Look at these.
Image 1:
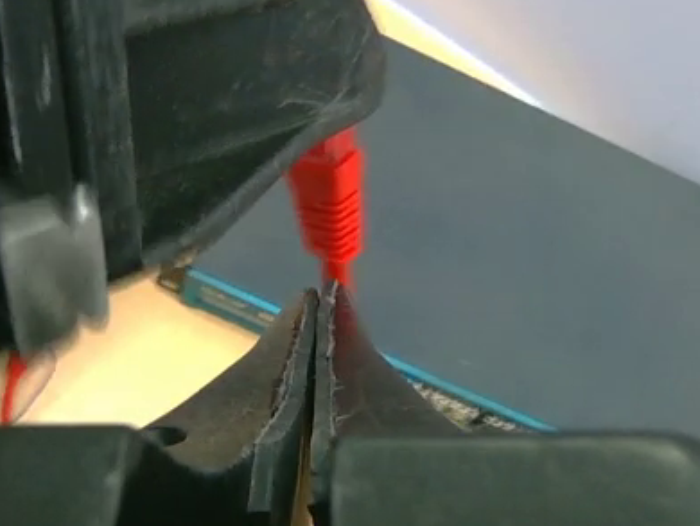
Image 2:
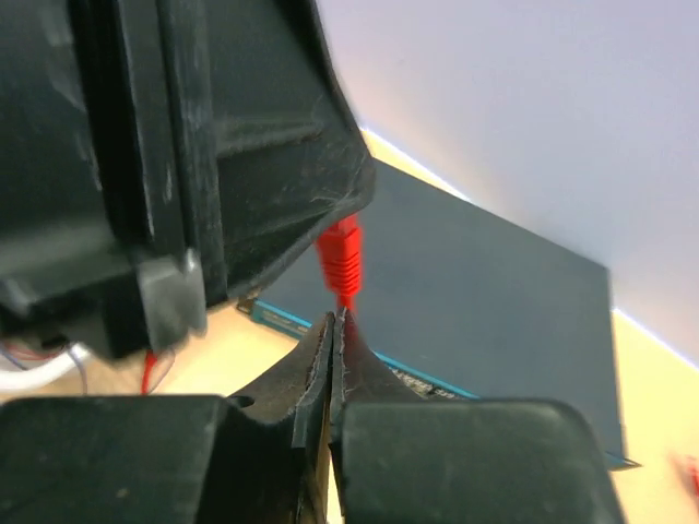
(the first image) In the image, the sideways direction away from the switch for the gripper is left.
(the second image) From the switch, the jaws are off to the left as seen in the photo.
